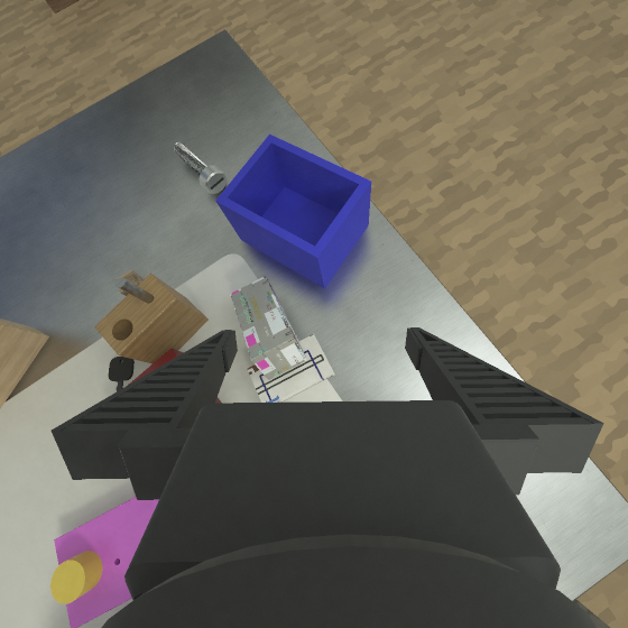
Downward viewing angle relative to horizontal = 72°
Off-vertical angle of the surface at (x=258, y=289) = 67°
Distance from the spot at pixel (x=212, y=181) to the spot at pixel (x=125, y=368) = 237 millimetres
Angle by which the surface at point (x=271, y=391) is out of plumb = 90°
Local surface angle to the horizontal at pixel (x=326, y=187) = 90°
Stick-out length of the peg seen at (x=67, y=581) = 20 millimetres
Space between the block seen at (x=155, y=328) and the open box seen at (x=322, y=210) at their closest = 93 millimetres
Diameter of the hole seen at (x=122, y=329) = 20 millimetres
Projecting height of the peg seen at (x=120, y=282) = 39 millimetres
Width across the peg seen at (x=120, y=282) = 9 millimetres
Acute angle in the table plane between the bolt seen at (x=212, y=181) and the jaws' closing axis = 47°
